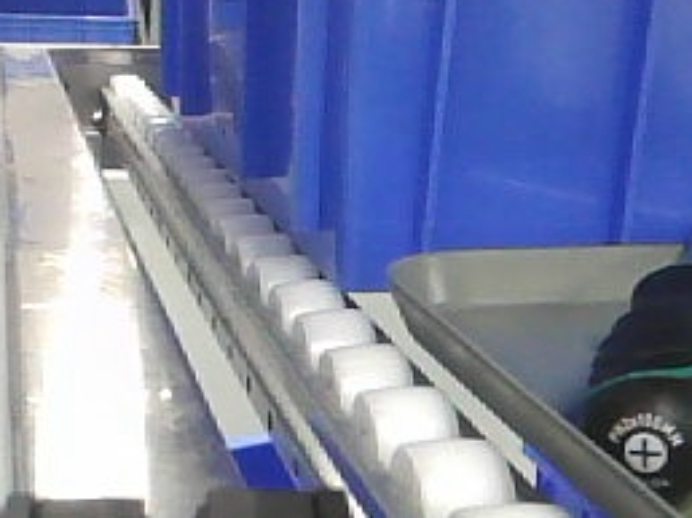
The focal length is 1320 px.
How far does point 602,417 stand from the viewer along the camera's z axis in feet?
0.920

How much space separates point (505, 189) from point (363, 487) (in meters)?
0.148

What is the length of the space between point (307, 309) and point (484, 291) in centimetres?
5.6

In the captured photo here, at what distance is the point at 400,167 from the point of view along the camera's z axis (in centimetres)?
42.5

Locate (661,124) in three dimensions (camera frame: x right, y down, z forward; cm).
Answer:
(10.0, -4.3, 44.3)

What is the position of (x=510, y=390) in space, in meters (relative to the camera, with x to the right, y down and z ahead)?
(0.038, 0.031, 0.315)

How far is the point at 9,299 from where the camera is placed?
13.96 inches

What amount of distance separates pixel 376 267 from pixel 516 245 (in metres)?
0.046

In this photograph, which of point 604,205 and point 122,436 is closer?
point 122,436

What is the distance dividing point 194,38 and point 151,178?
89 mm

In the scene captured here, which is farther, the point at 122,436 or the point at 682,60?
the point at 682,60

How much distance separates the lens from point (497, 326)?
40.5cm

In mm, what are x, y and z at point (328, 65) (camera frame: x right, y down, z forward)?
(-6, -63, 435)

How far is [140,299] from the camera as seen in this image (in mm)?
366

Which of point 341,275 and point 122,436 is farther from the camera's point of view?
point 341,275

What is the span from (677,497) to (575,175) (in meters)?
0.182

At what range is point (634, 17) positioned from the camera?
1.407ft

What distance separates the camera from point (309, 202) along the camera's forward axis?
1.497 ft

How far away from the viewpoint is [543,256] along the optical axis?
1.425 feet

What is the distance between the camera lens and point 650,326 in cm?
31.4

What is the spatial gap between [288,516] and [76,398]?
0.204 meters
